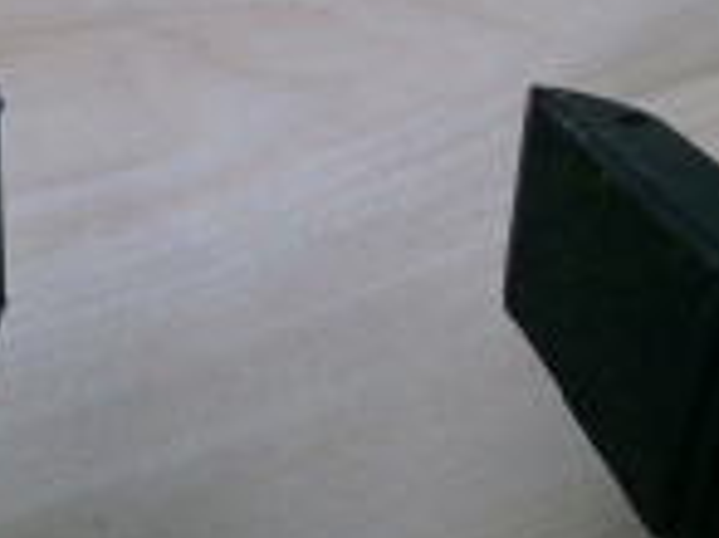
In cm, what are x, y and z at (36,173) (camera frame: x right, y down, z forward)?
(-4.9, -1.4, 15.6)

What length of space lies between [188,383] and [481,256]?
0.051 metres

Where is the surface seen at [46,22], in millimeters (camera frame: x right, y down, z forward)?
(-52, -41, 169)

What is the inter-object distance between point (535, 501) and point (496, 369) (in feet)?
0.063

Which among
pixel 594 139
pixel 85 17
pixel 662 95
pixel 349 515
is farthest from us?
pixel 662 95

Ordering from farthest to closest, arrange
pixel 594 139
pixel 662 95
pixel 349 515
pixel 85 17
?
pixel 662 95
pixel 85 17
pixel 349 515
pixel 594 139

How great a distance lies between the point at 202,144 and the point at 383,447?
2.13 inches

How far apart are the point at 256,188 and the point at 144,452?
0.149 feet

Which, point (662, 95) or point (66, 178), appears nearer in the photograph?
point (66, 178)

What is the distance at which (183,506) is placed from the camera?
0.140 m

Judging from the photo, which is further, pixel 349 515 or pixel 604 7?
pixel 604 7

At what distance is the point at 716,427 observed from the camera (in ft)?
0.283

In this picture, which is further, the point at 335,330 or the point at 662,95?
the point at 662,95

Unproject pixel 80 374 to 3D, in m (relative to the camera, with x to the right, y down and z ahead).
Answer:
(-0.039, 0.015, 0.144)

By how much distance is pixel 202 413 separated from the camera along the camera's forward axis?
0.147m

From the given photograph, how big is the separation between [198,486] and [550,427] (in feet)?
0.168

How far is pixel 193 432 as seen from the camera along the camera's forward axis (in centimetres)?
14.5

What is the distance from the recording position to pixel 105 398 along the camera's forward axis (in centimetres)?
14.4

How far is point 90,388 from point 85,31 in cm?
6.2

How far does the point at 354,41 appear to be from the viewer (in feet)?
0.600

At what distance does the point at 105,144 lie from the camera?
161 mm

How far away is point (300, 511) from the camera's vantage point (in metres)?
0.144

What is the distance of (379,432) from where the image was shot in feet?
0.498
